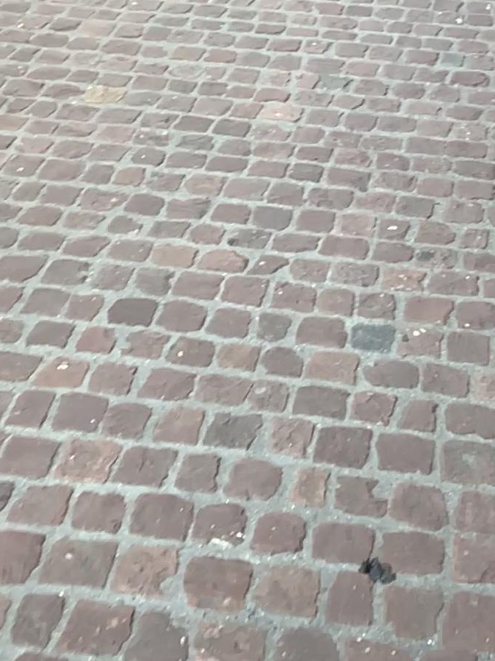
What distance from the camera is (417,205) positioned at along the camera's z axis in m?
2.70

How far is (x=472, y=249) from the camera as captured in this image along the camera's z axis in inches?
100

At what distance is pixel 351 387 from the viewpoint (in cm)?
220

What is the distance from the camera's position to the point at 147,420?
214 cm

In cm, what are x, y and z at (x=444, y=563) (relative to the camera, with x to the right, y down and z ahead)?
(31, 36, 186)

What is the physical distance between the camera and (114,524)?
6.40 ft

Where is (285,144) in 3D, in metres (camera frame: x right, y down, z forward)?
(0.10, -0.47, 2.94)

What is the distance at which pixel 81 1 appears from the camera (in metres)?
3.68

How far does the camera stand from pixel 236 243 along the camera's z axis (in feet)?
8.50

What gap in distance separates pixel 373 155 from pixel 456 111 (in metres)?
0.34

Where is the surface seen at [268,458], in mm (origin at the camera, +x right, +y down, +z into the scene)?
(38, 221, 2056)

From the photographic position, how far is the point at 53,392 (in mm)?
2208

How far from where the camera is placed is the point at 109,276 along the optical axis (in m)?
2.50
